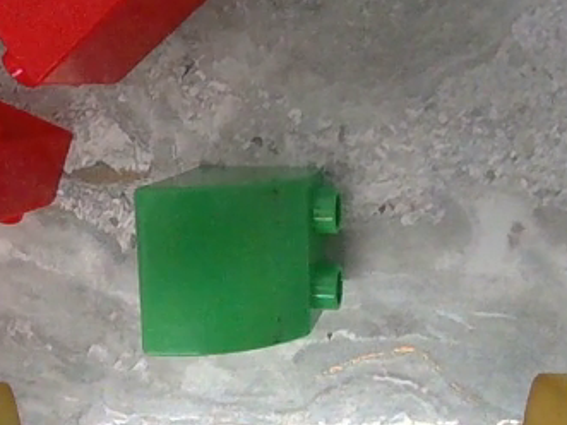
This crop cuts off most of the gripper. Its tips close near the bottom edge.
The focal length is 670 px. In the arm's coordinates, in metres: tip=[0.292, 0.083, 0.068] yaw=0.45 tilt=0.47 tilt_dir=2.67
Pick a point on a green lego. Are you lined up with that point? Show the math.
Green lego: pixel (238, 276)
Going straight down, the gripper lands at: (336, 317)
Offset right in the image ≈ -0.014 m
Offset up in the image ≈ 0.011 m
Image right, in the arm's axes = (cos(yaw), sin(yaw)) = (cos(0.45), sin(0.45)) = (0.900, 0.435)
Image up, in the arm's axes = (-sin(yaw), cos(yaw)) = (-0.435, 0.900)
Move = offset right × image right + offset up × image up = -0.014 × (0.900, 0.435) + 0.011 × (-0.435, 0.900) = (-0.017, 0.004) m
New position = tip + move = (0.292, 0.083) + (-0.017, 0.004) = (0.275, 0.087) m
Distance to move = √((-0.017)² + 0.004²) = 0.017 m
Lined up (within 0.02 m)? 0.017 < 0.02, so yes
